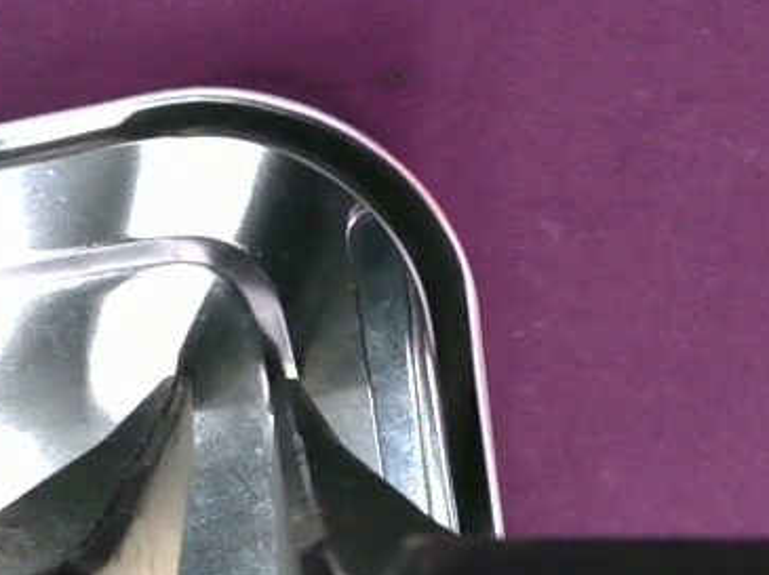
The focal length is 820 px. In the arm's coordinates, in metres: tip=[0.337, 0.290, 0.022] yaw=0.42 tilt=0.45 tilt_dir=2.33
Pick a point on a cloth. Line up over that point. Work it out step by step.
Cloth: at (639, 22)
Where the gripper would land: (231, 397)
Offset right in the picture ≈ 0.060 m
Offset up in the picture ≈ 0.068 m
Picture right, in the arm's axes = (cos(yaw), sin(yaw)) = (cos(0.42), sin(0.42)) = (0.913, 0.408)
Picture up, in the arm's axes = (-sin(yaw), cos(yaw)) = (-0.408, 0.913)
Move = offset right · picture right + offset up · picture up = 0.060 · (0.913, 0.408) + 0.068 · (-0.408, 0.913) = (0.027, 0.087) m
Target = tip + move = (0.337, 0.290) + (0.027, 0.087) = (0.364, 0.377) m
Length of the move = √(0.027² + 0.087²) = 0.091 m
Lined up to begin with (within 0.02 m)? 0.091 ≥ 0.02, so no
